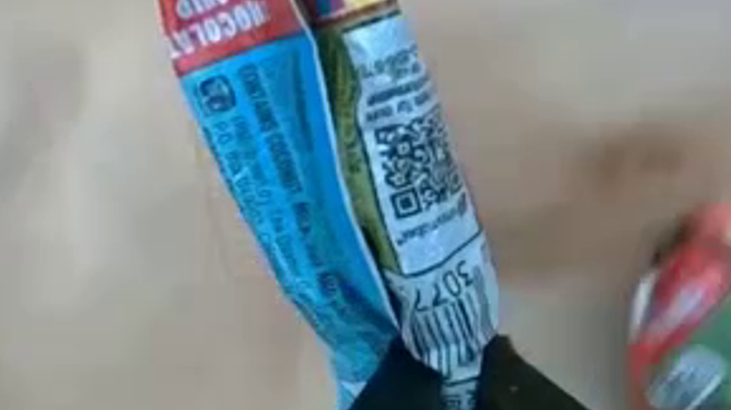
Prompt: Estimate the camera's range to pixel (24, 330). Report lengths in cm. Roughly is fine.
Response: 16

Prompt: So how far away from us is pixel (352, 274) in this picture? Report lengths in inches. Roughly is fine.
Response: 4

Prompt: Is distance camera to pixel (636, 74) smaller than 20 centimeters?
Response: yes

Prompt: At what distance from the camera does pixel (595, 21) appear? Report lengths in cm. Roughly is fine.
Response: 14

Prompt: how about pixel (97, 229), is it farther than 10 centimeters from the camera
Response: yes

